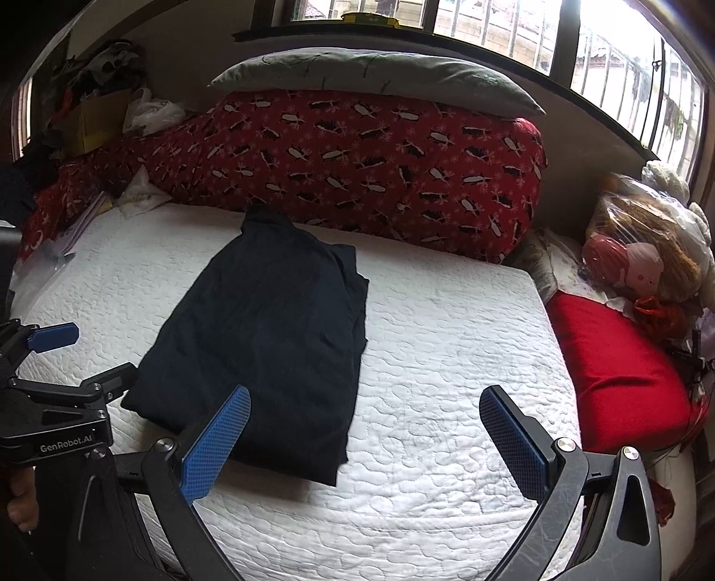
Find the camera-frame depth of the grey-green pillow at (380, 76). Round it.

39 centimetres

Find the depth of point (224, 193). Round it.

62 centimetres

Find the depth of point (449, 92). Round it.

40 centimetres

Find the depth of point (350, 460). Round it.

25 centimetres

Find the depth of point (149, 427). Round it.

22 centimetres

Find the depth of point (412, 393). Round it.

31 centimetres

